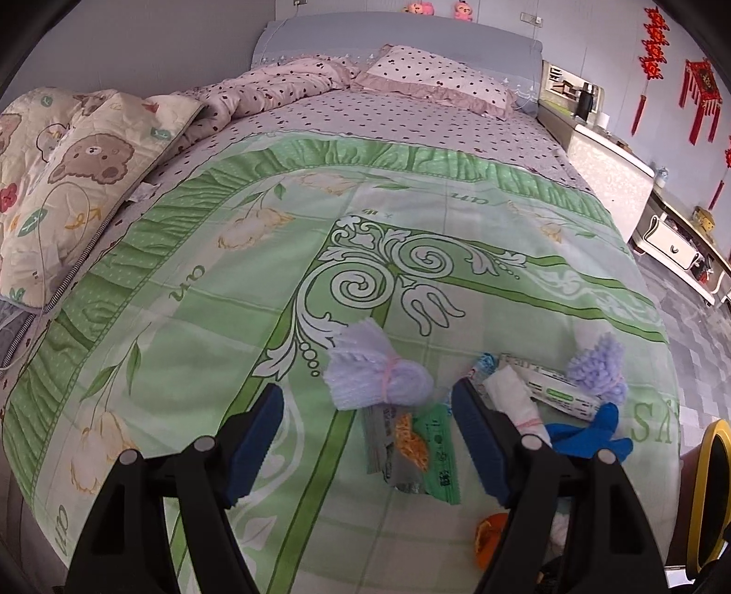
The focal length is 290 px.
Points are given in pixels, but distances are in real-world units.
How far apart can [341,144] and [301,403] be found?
1.913 feet

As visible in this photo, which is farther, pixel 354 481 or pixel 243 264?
pixel 243 264

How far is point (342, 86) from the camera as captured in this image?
1212mm

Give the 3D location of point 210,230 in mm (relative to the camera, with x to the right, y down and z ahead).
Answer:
(-226, -100, 369)

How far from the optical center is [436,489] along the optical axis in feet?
0.492

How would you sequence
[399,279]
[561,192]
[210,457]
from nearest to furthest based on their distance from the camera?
[210,457] → [399,279] → [561,192]

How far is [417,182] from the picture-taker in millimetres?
482

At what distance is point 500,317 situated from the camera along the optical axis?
0.281 meters

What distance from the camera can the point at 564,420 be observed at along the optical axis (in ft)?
0.654

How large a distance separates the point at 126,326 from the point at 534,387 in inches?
17.32

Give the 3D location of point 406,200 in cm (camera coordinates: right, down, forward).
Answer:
(6.5, -15.4, 43.2)

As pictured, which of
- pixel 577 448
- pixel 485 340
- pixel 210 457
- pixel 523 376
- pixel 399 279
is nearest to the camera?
pixel 210 457

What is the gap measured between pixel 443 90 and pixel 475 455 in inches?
58.91

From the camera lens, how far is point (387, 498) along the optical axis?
0.550ft

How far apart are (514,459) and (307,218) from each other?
15.06 inches

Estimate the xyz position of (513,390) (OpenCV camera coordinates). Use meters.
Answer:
(0.116, 0.072, 0.193)

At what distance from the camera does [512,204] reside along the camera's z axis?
43.7cm

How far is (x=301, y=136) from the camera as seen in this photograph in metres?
0.629

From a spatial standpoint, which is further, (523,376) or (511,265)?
(511,265)

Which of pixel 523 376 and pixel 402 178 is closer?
pixel 523 376

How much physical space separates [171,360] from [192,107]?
0.842 m

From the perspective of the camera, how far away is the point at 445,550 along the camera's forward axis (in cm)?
13.8

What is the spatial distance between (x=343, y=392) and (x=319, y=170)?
448mm
